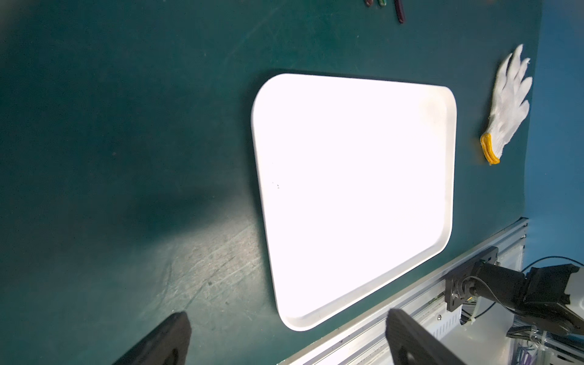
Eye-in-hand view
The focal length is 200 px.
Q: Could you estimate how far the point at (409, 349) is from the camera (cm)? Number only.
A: 7
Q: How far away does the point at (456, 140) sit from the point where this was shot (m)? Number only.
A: 0.32
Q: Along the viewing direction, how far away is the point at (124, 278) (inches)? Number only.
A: 5
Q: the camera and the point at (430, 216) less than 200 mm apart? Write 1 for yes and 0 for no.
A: 0
